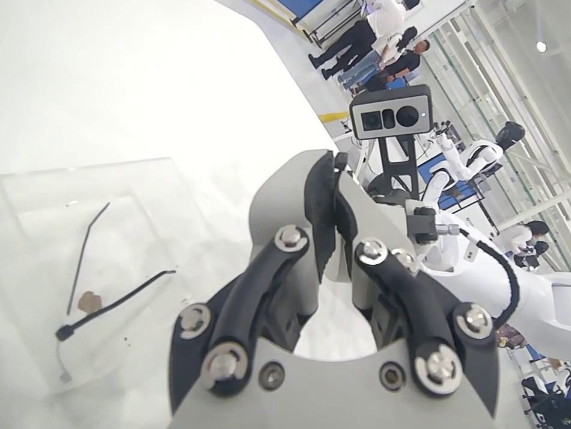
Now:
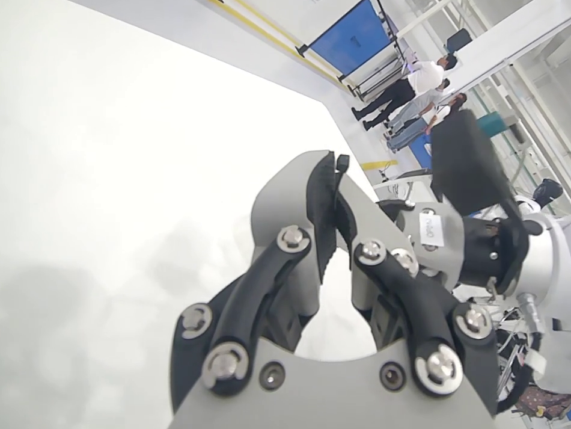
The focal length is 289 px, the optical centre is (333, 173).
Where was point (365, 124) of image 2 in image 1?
[324, 73]
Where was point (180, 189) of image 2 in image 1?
out of view
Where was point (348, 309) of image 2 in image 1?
hidden
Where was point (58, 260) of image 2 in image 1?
out of view
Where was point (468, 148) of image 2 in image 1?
moved
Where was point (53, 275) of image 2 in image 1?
out of view
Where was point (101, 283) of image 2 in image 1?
out of view
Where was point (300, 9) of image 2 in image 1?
out of view
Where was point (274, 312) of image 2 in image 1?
on the gripper
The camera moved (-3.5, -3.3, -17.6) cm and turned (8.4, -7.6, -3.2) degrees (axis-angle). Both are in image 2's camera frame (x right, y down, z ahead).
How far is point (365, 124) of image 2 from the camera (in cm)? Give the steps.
Same point in image 1: (324, 73)
Lens distortion: small
Without the rotation = (324, 73) rotated by (-8.4, 7.6, 3.2) degrees = (366, 119)
Disparity in y = 119 - 124 = -5 px, too small to triangulate
Depth by eye: about 438.0 cm
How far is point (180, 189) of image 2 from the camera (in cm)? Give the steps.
Same point in image 1: out of view, so can't triangulate
Depth by eye: about 29.0 cm
